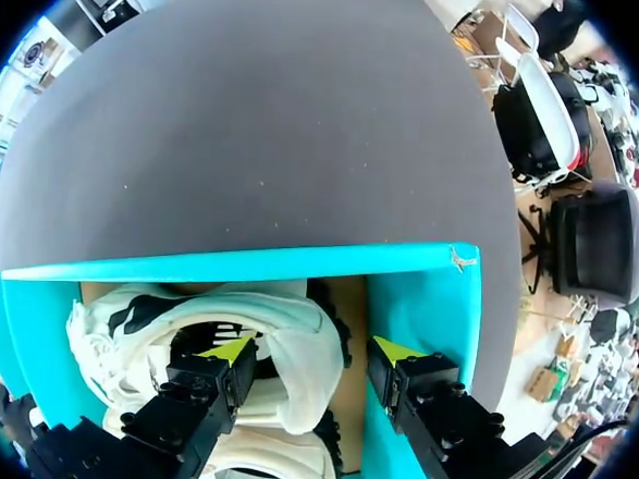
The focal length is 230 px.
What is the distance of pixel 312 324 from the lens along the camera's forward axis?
0.108 metres

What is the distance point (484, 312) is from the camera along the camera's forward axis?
0.215 m

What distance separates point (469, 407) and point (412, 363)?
0.031m

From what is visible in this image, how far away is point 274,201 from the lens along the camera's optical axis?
0.668 feet

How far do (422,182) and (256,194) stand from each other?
16.6 centimetres

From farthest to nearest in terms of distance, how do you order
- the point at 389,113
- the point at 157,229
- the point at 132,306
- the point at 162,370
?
the point at 389,113
the point at 157,229
the point at 132,306
the point at 162,370

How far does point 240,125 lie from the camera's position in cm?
20.6

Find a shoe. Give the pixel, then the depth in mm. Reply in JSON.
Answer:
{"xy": [284, 317], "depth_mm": 104}

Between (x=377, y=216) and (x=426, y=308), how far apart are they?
0.126m

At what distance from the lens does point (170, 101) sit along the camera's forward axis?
0.664 feet

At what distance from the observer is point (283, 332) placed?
9.7cm

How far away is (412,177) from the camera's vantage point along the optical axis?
0.216m

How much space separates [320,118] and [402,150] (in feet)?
0.296

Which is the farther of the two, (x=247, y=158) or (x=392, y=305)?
(x=247, y=158)

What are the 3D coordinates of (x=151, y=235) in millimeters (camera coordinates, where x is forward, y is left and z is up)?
(191, 172, 6)

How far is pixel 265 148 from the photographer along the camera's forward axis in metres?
0.206

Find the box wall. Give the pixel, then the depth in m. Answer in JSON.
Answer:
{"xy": [418, 302], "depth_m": 0.104}

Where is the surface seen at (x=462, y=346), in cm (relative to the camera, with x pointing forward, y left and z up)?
(6.8, -5.4, -3.9)

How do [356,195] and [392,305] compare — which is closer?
[392,305]
